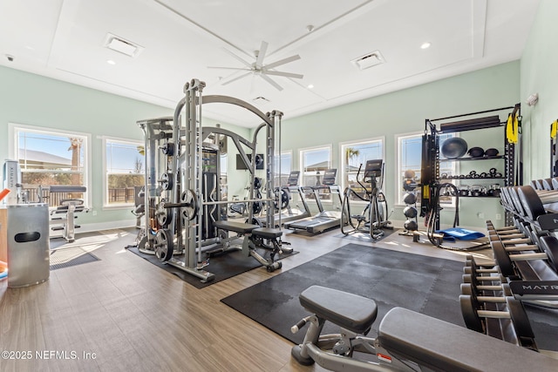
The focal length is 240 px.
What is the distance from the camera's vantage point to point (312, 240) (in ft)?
16.4

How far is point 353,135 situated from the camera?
7.33m

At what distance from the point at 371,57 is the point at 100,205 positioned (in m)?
7.31

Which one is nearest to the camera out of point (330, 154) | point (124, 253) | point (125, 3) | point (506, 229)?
point (506, 229)

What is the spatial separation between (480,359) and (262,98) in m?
7.02

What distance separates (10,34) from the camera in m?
3.94

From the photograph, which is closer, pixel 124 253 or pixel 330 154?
pixel 124 253

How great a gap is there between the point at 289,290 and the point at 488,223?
7.94 feet

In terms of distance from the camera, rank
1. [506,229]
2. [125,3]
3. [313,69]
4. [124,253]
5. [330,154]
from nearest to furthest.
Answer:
[506,229] → [125,3] → [124,253] → [313,69] → [330,154]

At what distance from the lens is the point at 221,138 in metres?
5.11

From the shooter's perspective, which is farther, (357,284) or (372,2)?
(372,2)

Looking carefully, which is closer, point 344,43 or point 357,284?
point 357,284

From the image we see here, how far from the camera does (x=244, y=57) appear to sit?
4754mm

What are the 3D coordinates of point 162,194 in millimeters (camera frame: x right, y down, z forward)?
(-2202, 165, 4512)

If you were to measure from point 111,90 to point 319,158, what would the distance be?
6.35 meters

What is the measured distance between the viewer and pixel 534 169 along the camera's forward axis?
12.5 ft

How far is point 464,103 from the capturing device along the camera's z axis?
553cm

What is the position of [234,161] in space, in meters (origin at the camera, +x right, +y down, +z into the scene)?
(-1.79, -0.99, 9.69)

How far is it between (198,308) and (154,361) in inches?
27.0

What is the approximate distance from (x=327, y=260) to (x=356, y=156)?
4646 millimetres

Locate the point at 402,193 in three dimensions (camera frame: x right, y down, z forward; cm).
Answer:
(339, 22, 655)

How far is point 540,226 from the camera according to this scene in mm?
1143

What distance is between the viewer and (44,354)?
5.50ft
